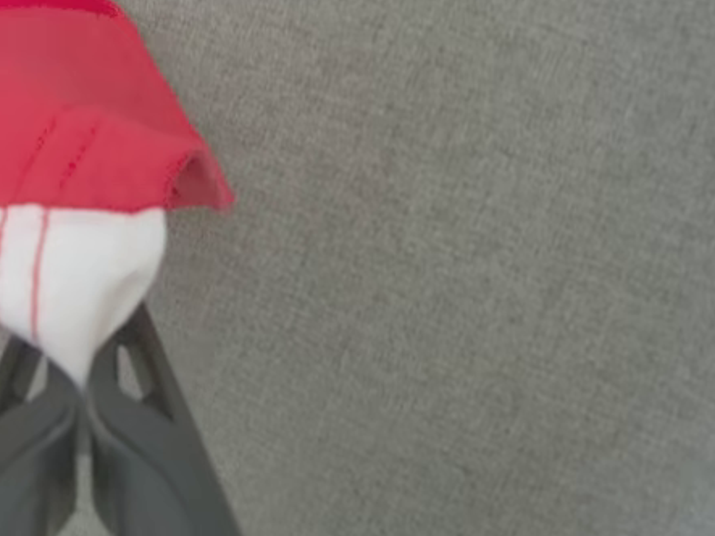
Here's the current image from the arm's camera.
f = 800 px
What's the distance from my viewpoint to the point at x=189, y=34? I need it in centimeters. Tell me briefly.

Approximately 20.9 cm.

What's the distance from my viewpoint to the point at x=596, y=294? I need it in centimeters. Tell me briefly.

Approximately 21.6 cm.

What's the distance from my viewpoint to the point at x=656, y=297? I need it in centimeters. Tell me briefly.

Approximately 21.8 cm.

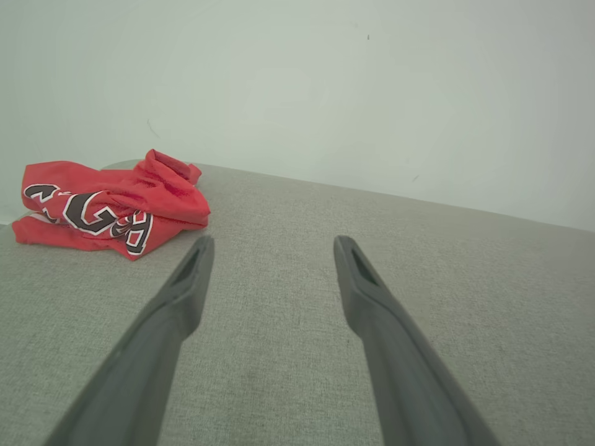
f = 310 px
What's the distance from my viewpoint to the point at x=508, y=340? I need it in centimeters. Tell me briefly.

Approximately 26.3 cm.

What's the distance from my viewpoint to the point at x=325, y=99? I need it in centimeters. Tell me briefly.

Approximately 56.2 cm.

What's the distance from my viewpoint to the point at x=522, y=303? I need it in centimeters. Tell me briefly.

Approximately 30.5 cm.

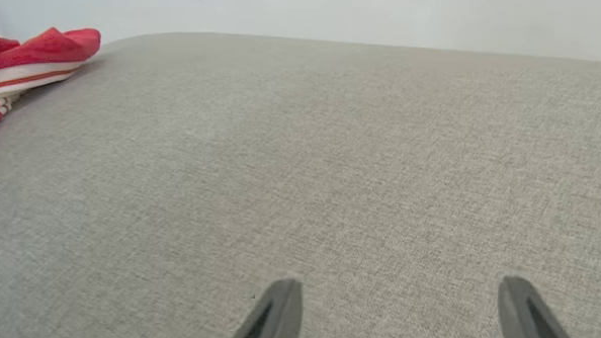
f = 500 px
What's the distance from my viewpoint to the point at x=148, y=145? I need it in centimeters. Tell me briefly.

Approximately 28.3 cm.

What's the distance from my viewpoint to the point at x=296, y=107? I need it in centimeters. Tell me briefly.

Approximately 28.1 cm.

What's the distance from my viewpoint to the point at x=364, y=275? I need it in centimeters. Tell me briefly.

Approximately 16.1 cm.

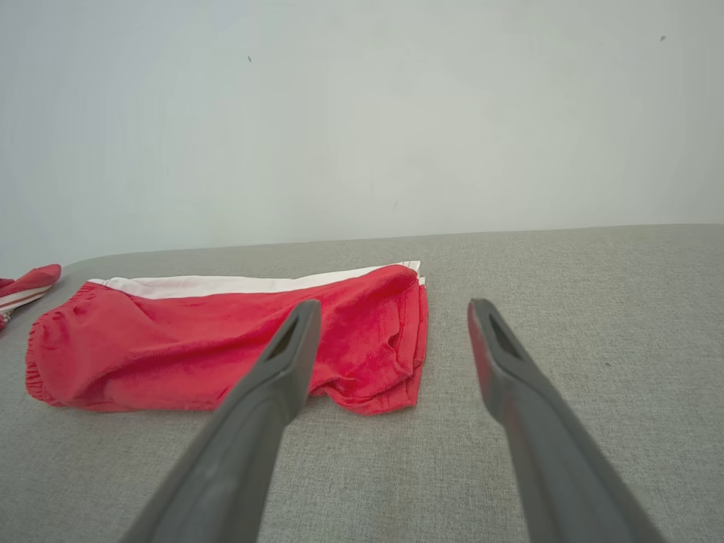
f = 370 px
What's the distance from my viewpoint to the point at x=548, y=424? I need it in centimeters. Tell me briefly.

Approximately 6.4 cm.

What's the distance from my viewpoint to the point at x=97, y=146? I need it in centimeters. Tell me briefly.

Approximately 66.0 cm.

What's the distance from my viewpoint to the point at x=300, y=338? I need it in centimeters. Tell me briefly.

Approximately 9.2 cm.

